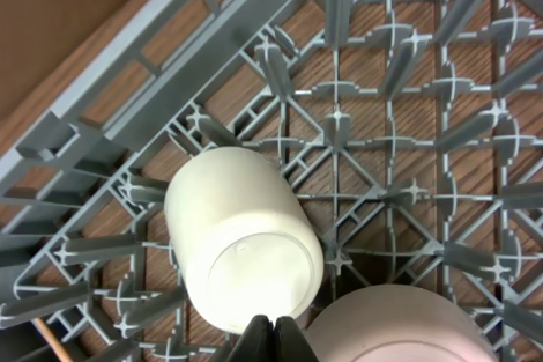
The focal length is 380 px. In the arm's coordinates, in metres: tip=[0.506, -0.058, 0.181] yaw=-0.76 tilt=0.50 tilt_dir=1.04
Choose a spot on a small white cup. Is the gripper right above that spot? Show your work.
Small white cup: at (245, 242)
Going straight down, the gripper lands at: (286, 298)
Error right in the picture ≈ -0.014 m
Error up in the picture ≈ 0.021 m
Picture right, in the arm's axes = (cos(yaw), sin(yaw)) = (cos(-0.76), sin(-0.76)) = (0.725, -0.689)
Picture up, in the arm's axes = (-sin(yaw), cos(yaw)) = (0.689, 0.725)
Move = error right × picture right + error up × picture up = -0.014 × (0.725, -0.689) + 0.021 × (0.689, 0.725) = (0.004, 0.025) m
Goal = tip + move = (0.506, -0.058) + (0.004, 0.025) = (0.510, -0.033) m
Length of the move = √(0.004² + 0.025²) = 0.025 m
Lined up (within 0.02 m)? 0.025 ≥ 0.02, so no
